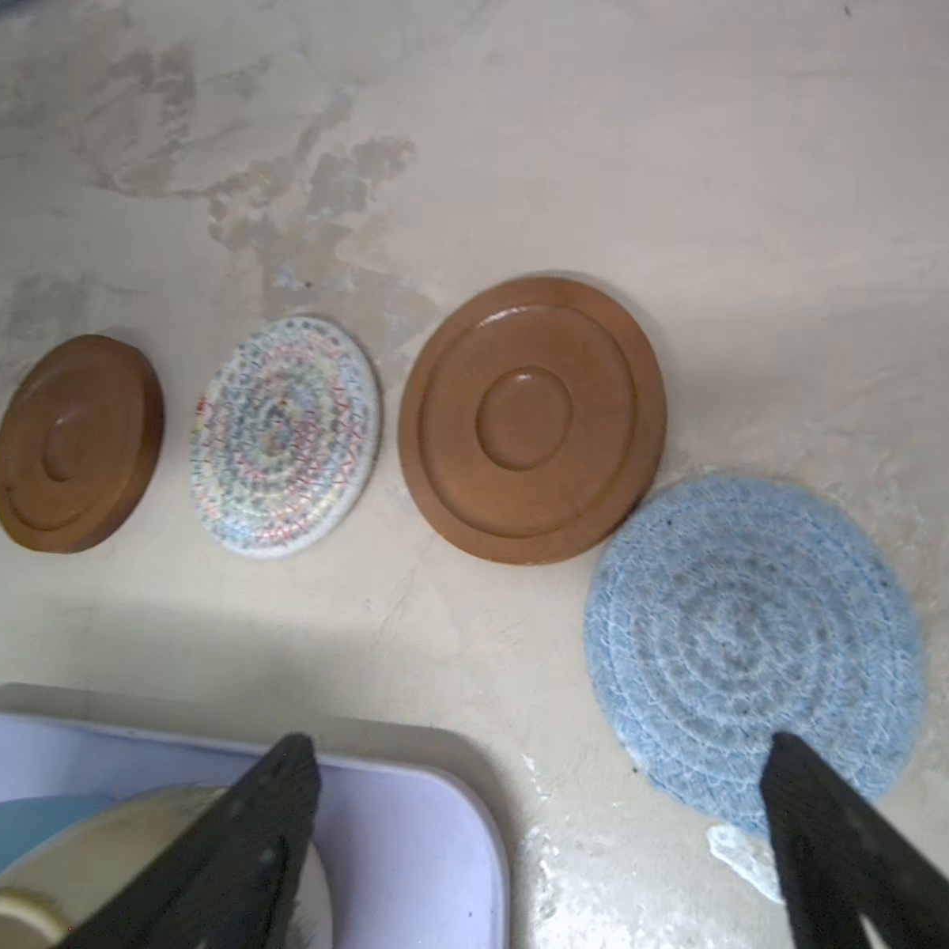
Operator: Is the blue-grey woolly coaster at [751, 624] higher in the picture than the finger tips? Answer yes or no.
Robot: Yes.
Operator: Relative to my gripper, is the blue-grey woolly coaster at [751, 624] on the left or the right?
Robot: Hmm, right.
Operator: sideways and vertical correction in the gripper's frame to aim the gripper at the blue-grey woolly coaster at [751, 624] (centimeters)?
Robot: To center the blue-grey woolly coaster at [751, 624] on the tool axis, the gripper moves 7.2 centimeters right and 4.0 centimeters down.
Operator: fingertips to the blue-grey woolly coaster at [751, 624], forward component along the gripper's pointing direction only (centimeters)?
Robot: The blue-grey woolly coaster at [751, 624] is 8.2 centimeters ahead.
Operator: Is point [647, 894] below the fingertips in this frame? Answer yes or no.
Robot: Yes.
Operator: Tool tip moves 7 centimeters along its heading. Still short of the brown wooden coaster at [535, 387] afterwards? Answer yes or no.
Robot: Yes
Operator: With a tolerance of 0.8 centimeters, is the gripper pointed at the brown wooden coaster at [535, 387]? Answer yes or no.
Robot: No
